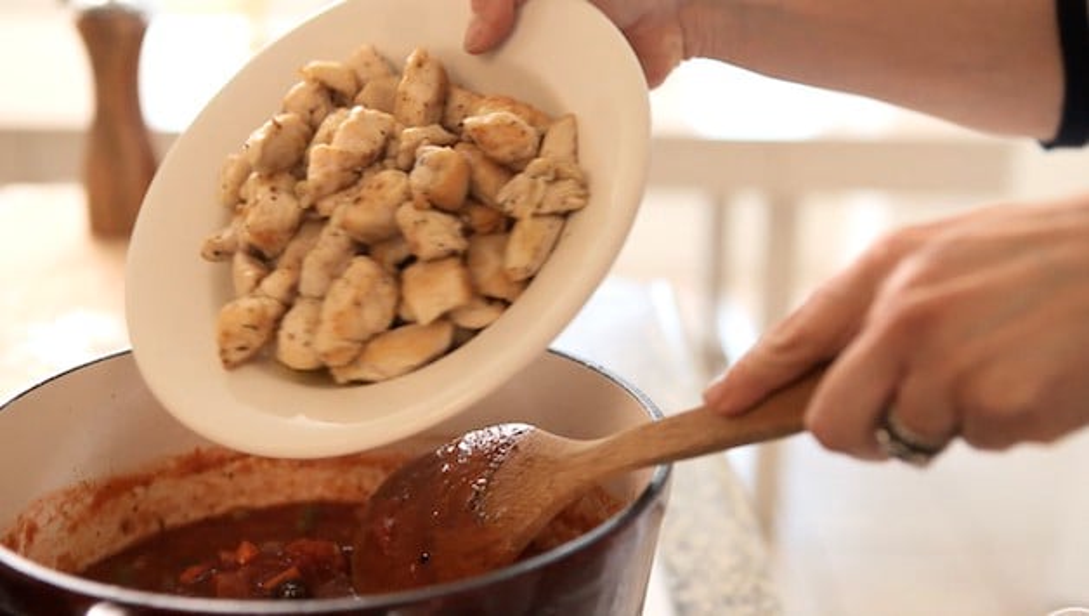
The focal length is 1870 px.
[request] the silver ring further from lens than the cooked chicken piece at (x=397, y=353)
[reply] no
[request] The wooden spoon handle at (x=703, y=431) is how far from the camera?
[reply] about 64.1cm
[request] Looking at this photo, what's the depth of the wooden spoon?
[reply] about 70.3cm
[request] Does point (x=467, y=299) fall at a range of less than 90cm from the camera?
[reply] yes
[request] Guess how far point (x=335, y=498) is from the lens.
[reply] about 82.3cm
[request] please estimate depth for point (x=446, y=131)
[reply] about 75.0cm
